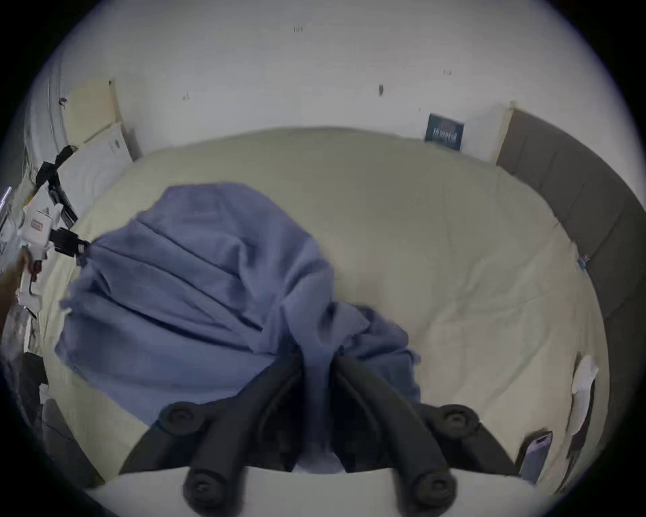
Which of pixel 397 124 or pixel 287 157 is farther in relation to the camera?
pixel 397 124

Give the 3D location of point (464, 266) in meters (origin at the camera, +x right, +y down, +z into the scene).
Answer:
(0.180, 0.009, 0.201)

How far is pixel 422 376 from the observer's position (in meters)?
0.133

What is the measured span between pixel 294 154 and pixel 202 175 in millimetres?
239

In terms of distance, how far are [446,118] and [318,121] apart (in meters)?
0.572

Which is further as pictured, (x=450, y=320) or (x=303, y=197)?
(x=303, y=197)

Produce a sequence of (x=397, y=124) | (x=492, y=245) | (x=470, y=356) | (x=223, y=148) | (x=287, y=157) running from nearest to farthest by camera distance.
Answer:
(x=470, y=356), (x=492, y=245), (x=287, y=157), (x=223, y=148), (x=397, y=124)

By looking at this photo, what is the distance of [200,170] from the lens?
0.409 metres

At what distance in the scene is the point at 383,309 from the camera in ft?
0.573

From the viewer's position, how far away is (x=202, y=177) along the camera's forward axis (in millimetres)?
374

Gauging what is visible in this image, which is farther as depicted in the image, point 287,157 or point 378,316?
point 287,157

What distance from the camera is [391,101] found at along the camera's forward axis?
0.580 meters

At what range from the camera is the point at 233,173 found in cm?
36.9

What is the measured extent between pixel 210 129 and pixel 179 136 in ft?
0.851

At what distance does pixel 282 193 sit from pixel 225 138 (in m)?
0.705

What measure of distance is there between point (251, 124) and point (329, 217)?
2.709 feet

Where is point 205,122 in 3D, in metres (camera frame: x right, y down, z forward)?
(-0.625, -0.722, 0.716)

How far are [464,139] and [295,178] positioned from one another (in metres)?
0.851

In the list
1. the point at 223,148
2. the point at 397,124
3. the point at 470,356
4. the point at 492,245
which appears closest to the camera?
the point at 470,356

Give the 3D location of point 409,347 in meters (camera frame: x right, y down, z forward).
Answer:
(0.079, 0.080, 0.150)

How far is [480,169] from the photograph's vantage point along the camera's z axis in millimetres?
442

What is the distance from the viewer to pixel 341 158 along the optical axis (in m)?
0.410

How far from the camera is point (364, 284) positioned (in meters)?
0.193
